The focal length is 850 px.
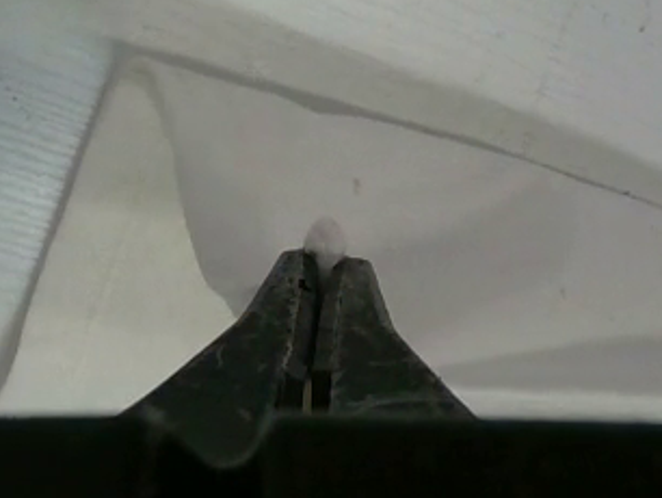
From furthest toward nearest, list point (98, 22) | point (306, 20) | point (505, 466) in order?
point (306, 20)
point (98, 22)
point (505, 466)

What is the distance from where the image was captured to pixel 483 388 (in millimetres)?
302

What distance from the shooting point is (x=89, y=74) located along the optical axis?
0.22 meters

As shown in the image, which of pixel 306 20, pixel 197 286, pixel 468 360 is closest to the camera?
pixel 306 20

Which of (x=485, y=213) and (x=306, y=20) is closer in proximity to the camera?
(x=306, y=20)

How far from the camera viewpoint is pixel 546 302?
0.30 meters

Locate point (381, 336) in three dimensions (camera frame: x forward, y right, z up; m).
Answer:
(0.105, 0.006, -0.011)

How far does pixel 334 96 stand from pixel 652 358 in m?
0.17

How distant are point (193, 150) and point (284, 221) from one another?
3.4 centimetres

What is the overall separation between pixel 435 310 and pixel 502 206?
0.134 feet

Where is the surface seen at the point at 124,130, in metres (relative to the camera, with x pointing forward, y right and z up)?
(0.232, -0.056, 0.032)

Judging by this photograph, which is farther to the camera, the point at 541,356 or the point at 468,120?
the point at 541,356

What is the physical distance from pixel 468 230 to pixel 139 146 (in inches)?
4.25

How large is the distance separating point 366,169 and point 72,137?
86 mm

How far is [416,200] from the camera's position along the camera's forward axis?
0.871 ft

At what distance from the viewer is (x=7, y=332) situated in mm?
243

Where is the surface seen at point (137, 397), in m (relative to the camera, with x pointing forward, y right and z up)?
(0.266, -0.059, -0.045)

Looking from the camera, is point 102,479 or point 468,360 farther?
point 468,360

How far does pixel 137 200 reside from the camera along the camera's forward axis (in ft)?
0.79

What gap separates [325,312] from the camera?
11.6 cm

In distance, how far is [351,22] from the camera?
0.24 meters

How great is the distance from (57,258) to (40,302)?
0.54 inches

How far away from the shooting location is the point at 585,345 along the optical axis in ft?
1.03
